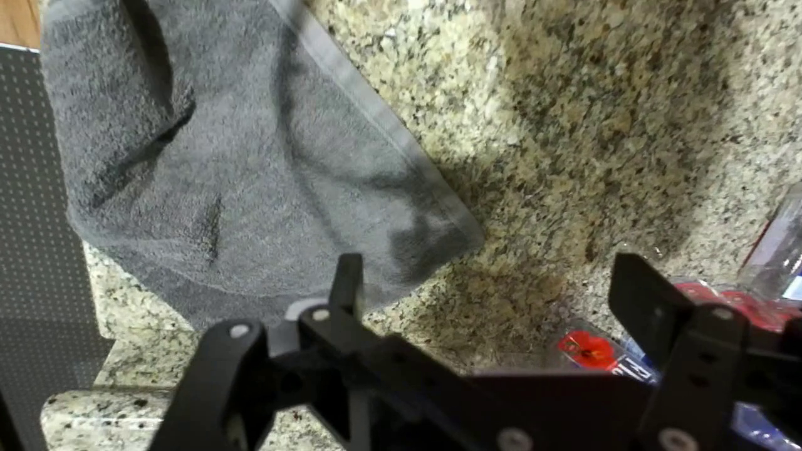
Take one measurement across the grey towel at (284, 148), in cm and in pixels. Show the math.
True size ≈ 25.9 cm
Endpoints: (62, 169), (413, 137)
Size in pixels = √((413 − 62)² + (169 − 137)²) = 352 px
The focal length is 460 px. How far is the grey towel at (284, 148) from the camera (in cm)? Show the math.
Depth = focal length × true size ÷ size in pixels = 460 × 25.9 ÷ 352 = 33.8 cm
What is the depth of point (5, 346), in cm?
165.1
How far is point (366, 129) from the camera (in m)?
0.385
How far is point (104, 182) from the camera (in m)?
0.336
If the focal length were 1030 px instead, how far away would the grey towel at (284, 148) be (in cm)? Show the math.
Depth = focal length × true size ÷ size in pixels = 1030 × 25.9 ÷ 352 = 75.8 cm
